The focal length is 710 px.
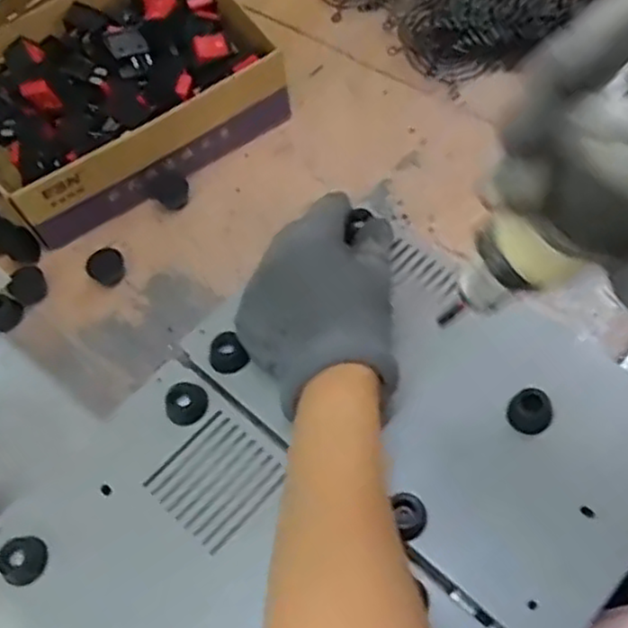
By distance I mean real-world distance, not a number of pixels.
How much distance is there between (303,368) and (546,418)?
13.5 centimetres

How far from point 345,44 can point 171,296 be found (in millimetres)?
253

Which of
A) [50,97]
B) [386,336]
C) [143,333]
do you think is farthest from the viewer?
[50,97]

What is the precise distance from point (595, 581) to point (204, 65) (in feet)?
1.420

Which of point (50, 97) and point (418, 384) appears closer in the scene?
point (418, 384)

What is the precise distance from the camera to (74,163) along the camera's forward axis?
18.74 inches

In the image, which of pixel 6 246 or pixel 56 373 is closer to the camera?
pixel 56 373

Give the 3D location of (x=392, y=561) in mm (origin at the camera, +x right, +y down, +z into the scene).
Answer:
(33, 105, 296)

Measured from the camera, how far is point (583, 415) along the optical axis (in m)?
0.409

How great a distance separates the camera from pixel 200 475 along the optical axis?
39.7cm

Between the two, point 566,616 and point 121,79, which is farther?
point 121,79

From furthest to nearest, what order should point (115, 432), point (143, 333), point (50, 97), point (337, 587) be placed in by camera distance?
point (50, 97) → point (143, 333) → point (115, 432) → point (337, 587)

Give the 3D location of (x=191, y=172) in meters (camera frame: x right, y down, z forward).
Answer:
(-0.087, -0.100, 0.516)

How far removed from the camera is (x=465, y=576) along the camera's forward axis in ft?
1.391

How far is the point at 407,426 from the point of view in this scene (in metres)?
0.444

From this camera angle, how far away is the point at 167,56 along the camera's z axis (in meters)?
0.543

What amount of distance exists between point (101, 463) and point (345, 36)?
0.380m

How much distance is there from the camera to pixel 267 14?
602mm

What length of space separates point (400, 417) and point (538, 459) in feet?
0.286

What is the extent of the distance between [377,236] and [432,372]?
0.299 ft

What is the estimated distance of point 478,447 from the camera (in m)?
0.434

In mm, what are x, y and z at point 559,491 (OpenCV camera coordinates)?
(147, 106, 417)

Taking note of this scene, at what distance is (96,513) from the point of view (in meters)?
0.389
